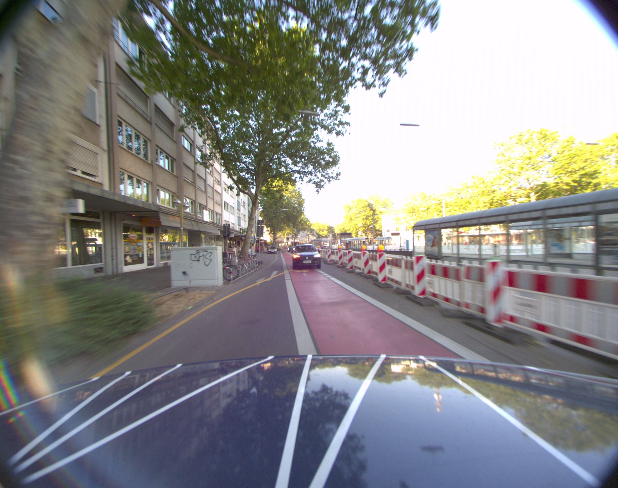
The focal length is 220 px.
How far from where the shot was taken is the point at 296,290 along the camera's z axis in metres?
8.00

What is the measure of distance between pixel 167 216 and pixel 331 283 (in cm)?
984

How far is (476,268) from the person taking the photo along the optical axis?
37.5 feet

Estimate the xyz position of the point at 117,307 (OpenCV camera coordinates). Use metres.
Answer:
(-3.29, 1.04, 3.70)

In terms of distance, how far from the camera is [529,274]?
29.5ft

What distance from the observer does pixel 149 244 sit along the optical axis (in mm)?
14250

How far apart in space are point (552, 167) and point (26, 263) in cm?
4467

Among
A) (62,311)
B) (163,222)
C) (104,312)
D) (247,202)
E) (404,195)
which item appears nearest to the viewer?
(62,311)

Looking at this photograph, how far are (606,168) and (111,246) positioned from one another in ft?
177

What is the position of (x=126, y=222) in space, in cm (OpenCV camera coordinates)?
(-1012, -134, 1196)

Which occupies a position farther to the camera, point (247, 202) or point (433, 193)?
point (433, 193)

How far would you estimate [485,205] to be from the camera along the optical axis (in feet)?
126

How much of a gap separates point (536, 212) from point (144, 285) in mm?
16213

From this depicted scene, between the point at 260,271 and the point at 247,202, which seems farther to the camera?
the point at 247,202

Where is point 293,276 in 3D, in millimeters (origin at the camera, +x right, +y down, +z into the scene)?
(-915, 1608, 11712)

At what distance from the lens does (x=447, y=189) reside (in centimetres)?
5728

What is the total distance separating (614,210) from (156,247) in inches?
836

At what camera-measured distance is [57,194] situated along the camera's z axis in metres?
2.97

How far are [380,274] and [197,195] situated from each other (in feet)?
65.4

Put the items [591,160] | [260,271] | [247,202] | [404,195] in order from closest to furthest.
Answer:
[260,271]
[591,160]
[247,202]
[404,195]

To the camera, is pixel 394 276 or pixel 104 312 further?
pixel 394 276

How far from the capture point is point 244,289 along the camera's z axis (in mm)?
8557

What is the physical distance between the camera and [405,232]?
249 feet
